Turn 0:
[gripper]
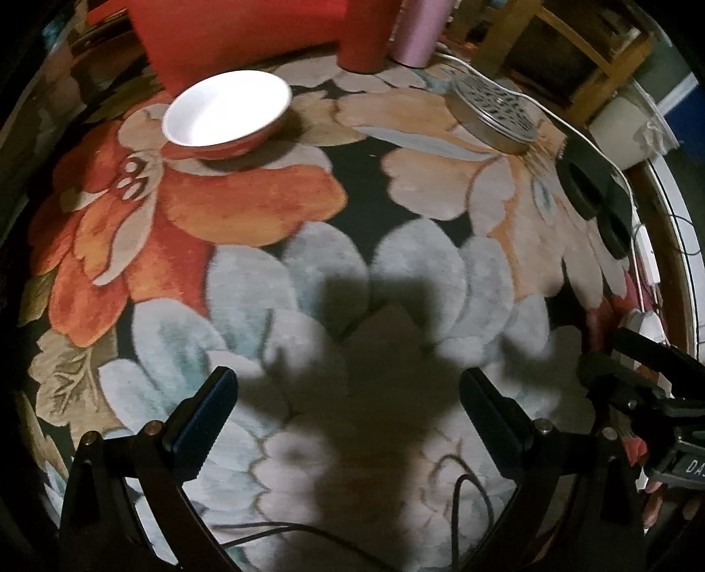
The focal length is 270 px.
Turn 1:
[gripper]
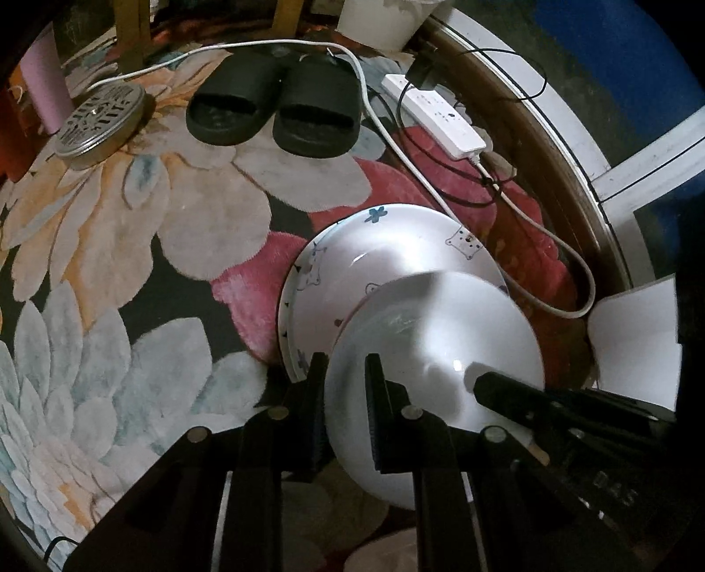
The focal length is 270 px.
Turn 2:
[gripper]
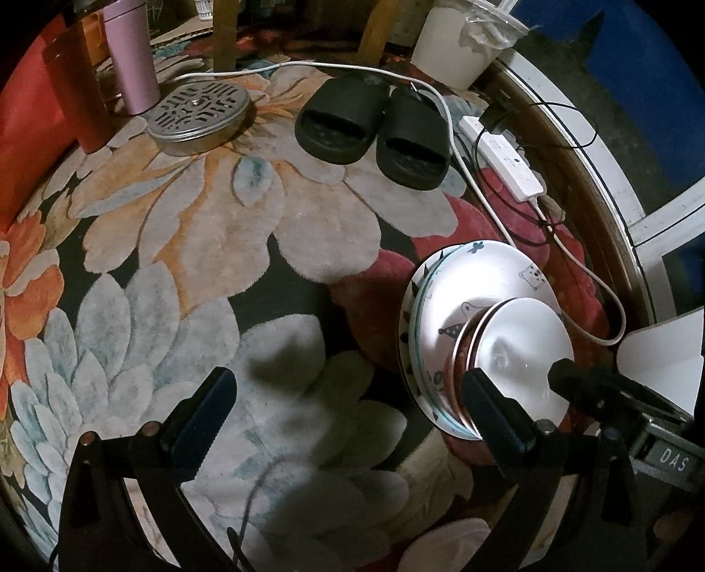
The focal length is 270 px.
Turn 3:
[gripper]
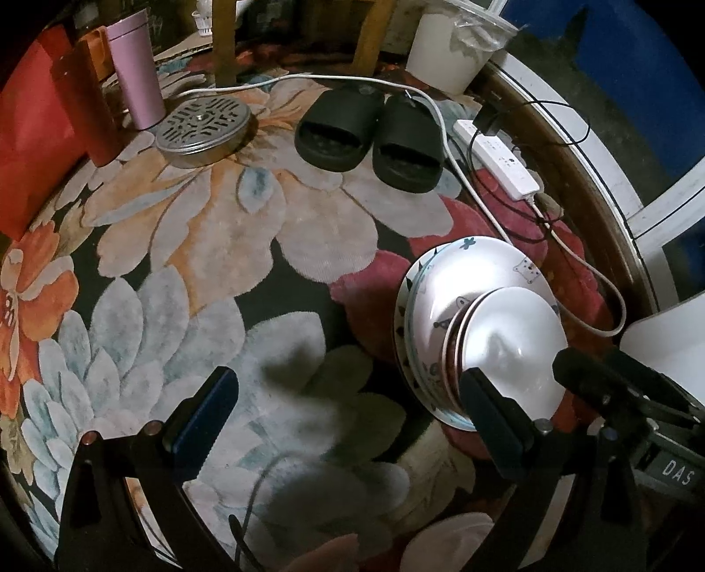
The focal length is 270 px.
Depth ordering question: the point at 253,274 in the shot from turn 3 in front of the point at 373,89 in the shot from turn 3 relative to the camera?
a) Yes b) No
a) Yes
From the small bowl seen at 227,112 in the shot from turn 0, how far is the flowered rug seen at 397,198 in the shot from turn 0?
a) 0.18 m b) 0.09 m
a) 0.18 m
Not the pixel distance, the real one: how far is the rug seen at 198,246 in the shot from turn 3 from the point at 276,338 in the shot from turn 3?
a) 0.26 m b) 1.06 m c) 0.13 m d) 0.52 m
c) 0.13 m
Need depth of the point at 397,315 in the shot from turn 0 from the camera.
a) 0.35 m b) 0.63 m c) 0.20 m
c) 0.20 m
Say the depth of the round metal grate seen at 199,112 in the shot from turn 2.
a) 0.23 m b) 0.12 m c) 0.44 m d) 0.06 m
a) 0.23 m
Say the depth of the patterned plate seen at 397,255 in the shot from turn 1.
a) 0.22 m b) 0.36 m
a) 0.22 m
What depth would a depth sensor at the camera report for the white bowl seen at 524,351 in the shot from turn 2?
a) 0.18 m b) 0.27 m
a) 0.18 m
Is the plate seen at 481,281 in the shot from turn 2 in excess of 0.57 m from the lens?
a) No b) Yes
a) No
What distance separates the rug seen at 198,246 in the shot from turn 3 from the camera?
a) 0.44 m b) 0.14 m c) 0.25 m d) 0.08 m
c) 0.25 m
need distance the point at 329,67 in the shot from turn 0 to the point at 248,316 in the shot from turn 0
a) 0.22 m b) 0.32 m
b) 0.32 m
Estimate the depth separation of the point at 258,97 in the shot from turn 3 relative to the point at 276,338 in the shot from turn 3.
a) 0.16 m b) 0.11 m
b) 0.11 m
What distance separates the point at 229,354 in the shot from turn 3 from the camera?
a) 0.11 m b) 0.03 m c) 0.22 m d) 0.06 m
c) 0.22 m
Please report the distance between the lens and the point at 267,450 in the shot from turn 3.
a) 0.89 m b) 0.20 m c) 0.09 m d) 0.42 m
b) 0.20 m
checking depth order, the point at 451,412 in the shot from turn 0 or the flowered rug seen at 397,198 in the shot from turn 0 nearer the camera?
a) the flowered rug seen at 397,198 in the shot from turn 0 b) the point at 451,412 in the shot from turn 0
b) the point at 451,412 in the shot from turn 0
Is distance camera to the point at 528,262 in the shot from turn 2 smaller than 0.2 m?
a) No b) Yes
a) No
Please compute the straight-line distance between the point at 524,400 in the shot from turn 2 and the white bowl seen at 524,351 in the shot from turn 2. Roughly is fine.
0.04 m
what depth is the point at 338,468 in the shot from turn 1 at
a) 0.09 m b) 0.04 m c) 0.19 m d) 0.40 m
c) 0.19 m
